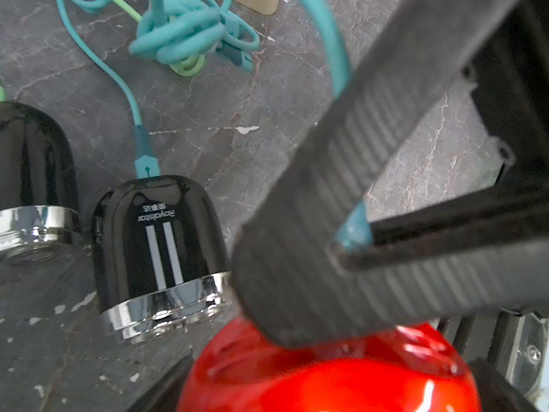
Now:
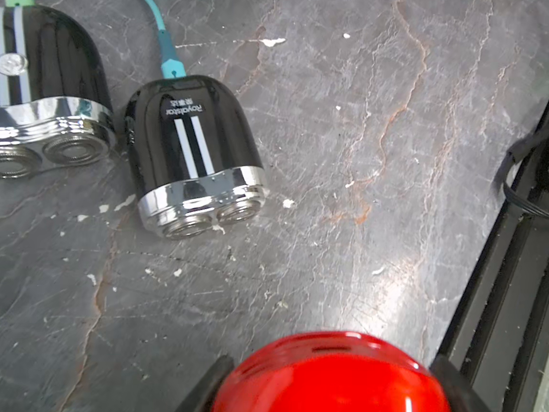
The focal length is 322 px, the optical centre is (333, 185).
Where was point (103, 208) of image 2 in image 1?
[59, 309]
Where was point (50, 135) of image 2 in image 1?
[10, 246]
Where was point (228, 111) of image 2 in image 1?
[200, 214]
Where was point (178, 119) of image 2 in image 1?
[150, 225]
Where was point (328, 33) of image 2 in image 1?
[300, 121]
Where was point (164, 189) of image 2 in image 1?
[130, 303]
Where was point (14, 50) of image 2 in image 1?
out of view
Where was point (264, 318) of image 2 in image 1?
out of view
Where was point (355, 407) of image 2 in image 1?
moved
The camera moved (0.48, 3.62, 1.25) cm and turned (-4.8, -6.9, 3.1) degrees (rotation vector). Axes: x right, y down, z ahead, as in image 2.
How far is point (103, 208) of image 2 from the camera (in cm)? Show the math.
Match in image 1: (59, 309)
Lens distortion: small, but non-square pixels can throw off triangulation
Depth ≈ 15.4 cm
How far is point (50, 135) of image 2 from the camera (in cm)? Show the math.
Match in image 1: (10, 246)
Lens distortion: small
Without the rotation = (10, 246) rotated by (4.8, 6.9, -3.1) degrees = (86, 228)
Disparity in y = 228 - 135 = 93 px
Pixels from centre = 228 - 185 = 43 px
Depth = (focal length * move down - pixels from centre * move ahead) / disparity = (322 * 3.62 - 43 * 1.25) / 93 = (1165.64 - 53.75) / 93 = 1111.89 / 93 = 12.0 cm
